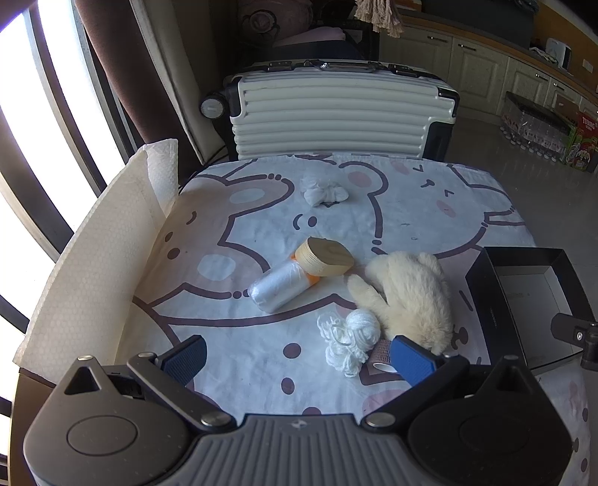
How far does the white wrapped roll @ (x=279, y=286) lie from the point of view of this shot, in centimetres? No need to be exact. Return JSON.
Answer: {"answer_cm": 34}
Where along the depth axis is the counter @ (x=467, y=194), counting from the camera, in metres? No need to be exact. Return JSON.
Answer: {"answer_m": 0.48}
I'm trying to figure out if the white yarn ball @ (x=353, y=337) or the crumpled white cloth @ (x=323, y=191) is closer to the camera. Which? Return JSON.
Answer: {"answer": "white yarn ball"}
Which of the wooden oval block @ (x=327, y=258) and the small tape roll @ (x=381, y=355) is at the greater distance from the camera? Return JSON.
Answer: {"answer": "wooden oval block"}
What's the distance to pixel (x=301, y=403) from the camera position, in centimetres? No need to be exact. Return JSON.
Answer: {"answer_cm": 29}
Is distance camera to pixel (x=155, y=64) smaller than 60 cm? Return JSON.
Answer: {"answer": true}
